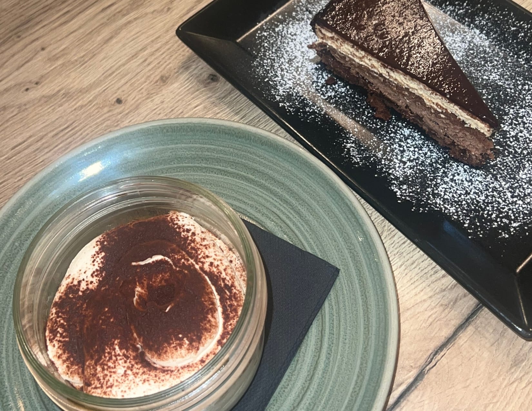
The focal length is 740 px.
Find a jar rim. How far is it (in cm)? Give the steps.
Location: (212, 362)
Edge pixels: (30, 366), (244, 226)
Size in pixels = sqrt((244 - 30)^2 + (366 - 226)^2) = 256 px
Physical size: about 8.6 cm
Distance = focal length * physical size / size in pixels = 740 * 8.6 / 256 = 24.9 cm
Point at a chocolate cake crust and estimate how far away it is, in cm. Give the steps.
Location: (410, 110)
Edge pixels: (313, 46), (492, 157)
Size in pixels = sqrt((492 - 313)^2 + (157 - 46)^2) = 211 px
Physical size: about 10.5 cm
Distance = focal length * physical size / size in pixels = 740 * 10.5 / 211 = 36.8 cm
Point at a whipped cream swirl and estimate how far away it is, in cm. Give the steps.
Location: (144, 307)
Edge pixels: (57, 368), (228, 248)
Size in pixels = sqrt((228 - 57)^2 + (368 - 248)^2) = 209 px
Physical size: about 7.3 cm
Distance = focal length * physical size / size in pixels = 740 * 7.3 / 209 = 25.8 cm
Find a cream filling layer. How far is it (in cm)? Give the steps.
Location: (400, 79)
Edge pixels: (315, 30), (491, 132)
Size in pixels = sqrt((491 - 315)^2 + (132 - 30)^2) = 203 px
Physical size: about 10.3 cm
Distance = focal length * physical size / size in pixels = 740 * 10.3 / 203 = 37.5 cm
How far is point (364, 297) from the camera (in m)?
0.275
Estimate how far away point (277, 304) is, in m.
0.277
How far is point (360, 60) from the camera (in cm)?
38.7
